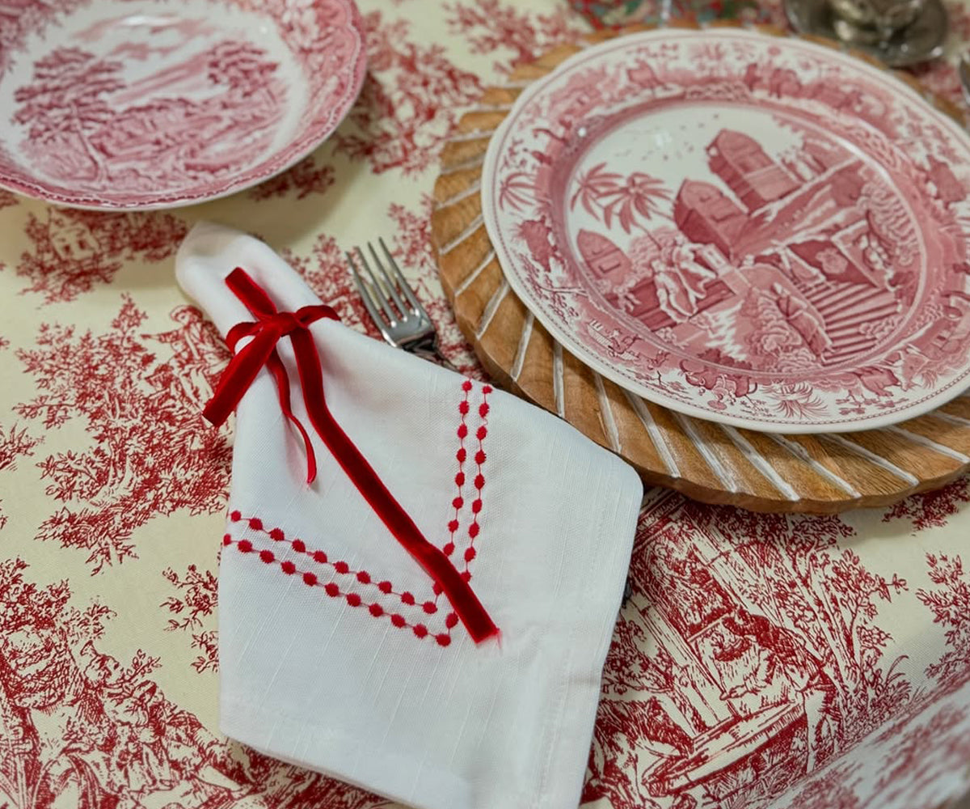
Of the spot at pixel (x=752, y=136) and the spot at pixel (x=836, y=391), the lower depth value goes to the spot at pixel (x=836, y=391).
The photo places the fork tine at (x=364, y=295) at a depth of 688 mm.
Between the ribbon tail at (x=383, y=497) and the silver fork at (x=394, y=305), the distance is 126 mm.
Measured point to point, the fork tine at (x=364, y=295) and the red velvet ribbon at (x=328, y=430) are 100 mm apart.
